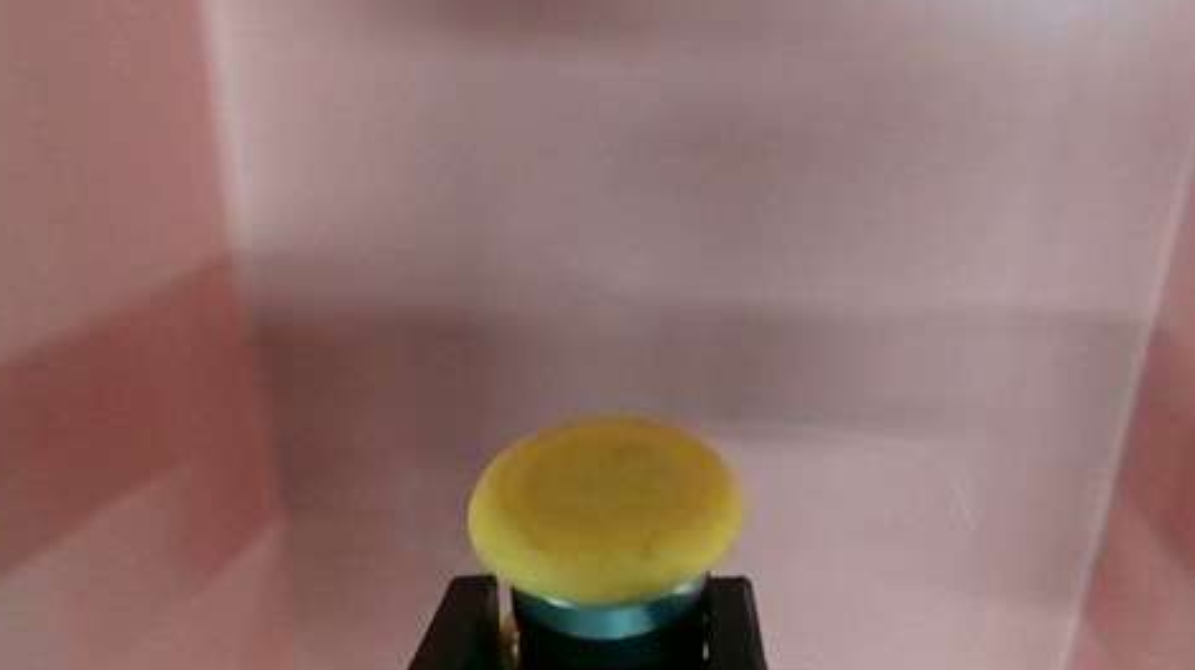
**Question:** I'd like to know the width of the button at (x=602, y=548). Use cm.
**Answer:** Approximately 4.0 cm.

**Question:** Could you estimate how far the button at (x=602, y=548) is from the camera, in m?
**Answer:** The button at (x=602, y=548) sits about 0.135 m away.

